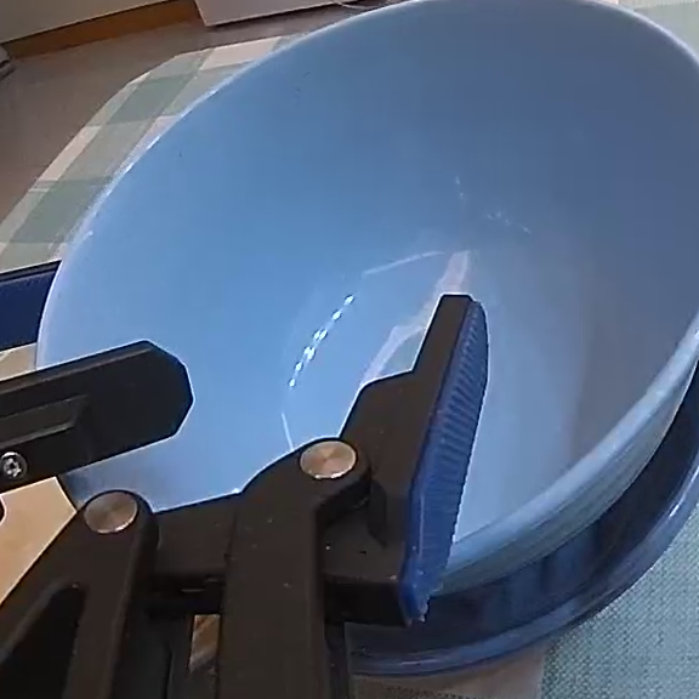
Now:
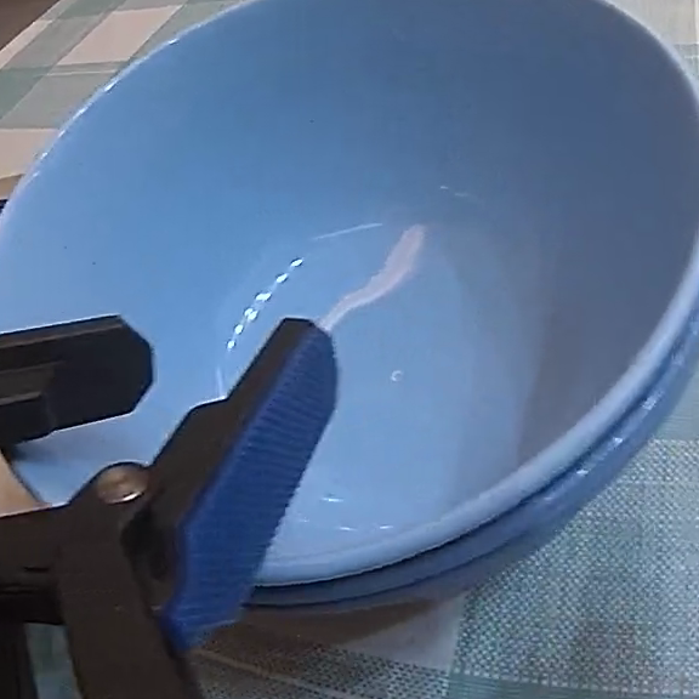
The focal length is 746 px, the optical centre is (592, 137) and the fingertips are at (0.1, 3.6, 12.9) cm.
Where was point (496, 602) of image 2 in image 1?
[573, 646]
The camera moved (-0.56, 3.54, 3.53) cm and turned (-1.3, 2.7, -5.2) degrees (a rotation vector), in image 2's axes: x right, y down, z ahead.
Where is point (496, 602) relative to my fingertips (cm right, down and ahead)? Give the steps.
Match in image 1: (573, 646)
Lens distortion: too large to triangulate
Depth by eye: about 16.2 cm
Right of the camera: about -2.4 cm
Down from the camera: about 11.9 cm
From the fingertips = (right, down, depth) - fingertips = (-2.4, 11.9, 16.2) - (0.1, 3.6, 12.9) = (-2.5, 8.3, 3.3) cm
Is that point where the fingertips would close? no
